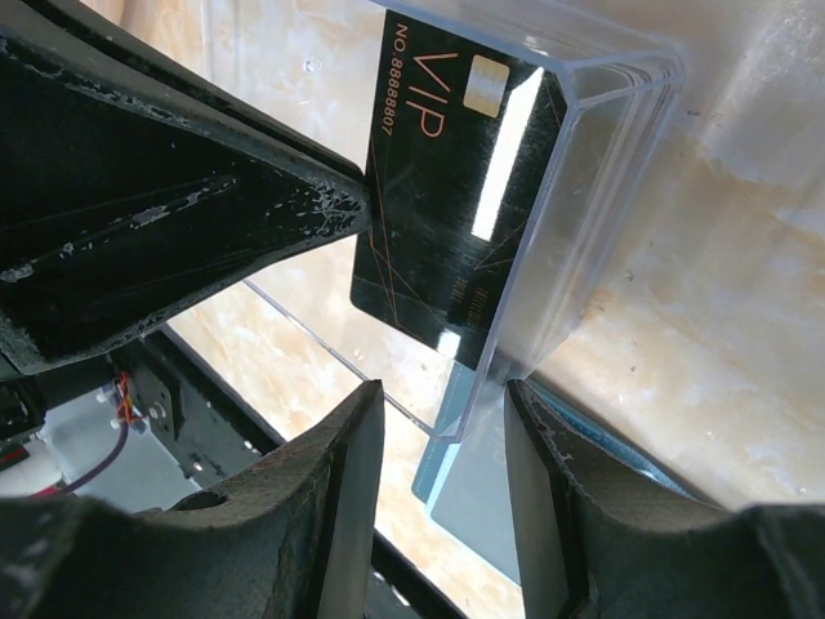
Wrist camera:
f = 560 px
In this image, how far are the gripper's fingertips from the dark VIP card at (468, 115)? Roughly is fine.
3 inches
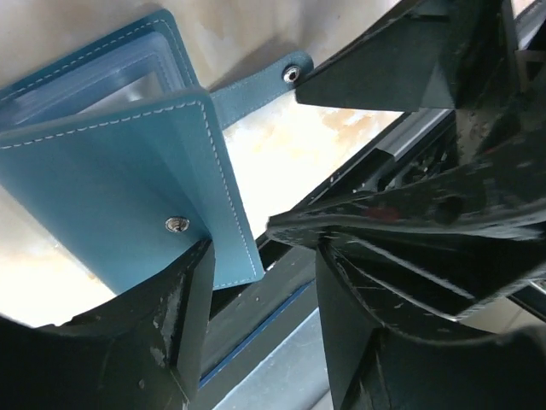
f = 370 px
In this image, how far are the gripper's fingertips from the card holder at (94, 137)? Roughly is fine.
3 inches
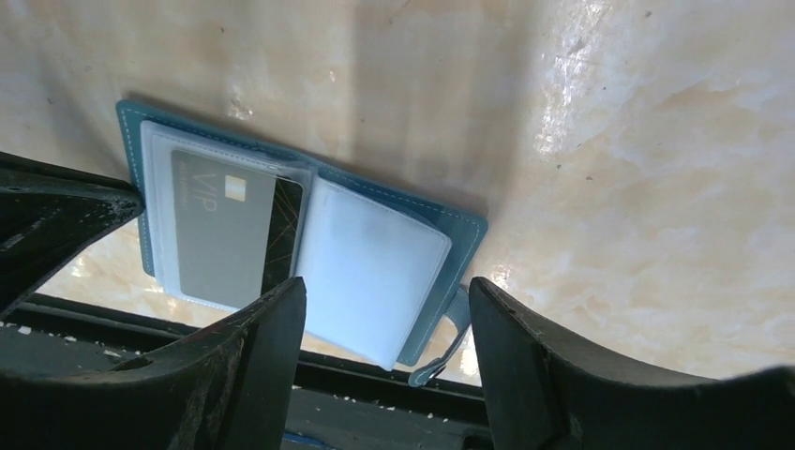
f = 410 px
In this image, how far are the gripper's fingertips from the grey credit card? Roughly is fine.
3 inches
